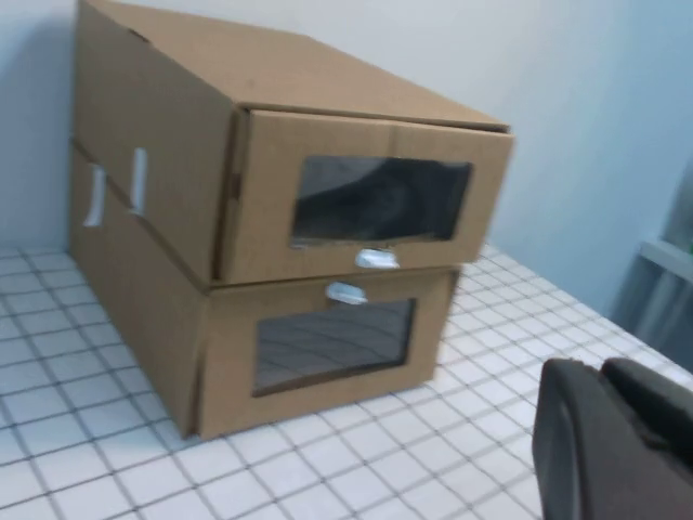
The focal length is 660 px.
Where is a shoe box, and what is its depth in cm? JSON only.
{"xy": [164, 194], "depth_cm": 52.0}
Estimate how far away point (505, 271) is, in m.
0.961
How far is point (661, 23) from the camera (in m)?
1.177
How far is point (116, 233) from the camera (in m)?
0.617
